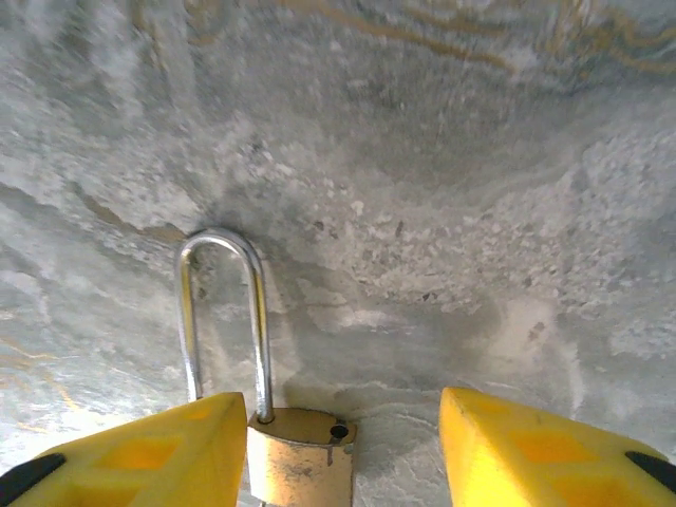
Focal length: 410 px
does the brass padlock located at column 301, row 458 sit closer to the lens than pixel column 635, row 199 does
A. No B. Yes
A.
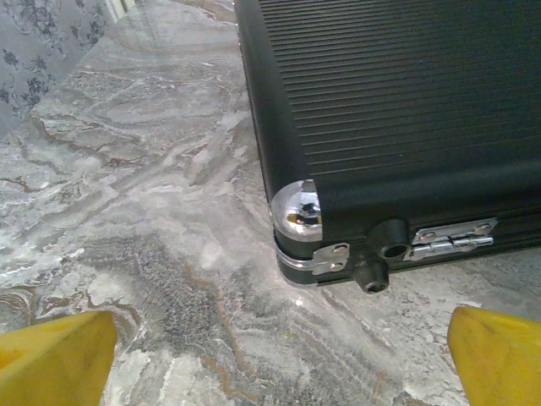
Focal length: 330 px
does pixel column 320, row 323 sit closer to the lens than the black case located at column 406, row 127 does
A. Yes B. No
B.
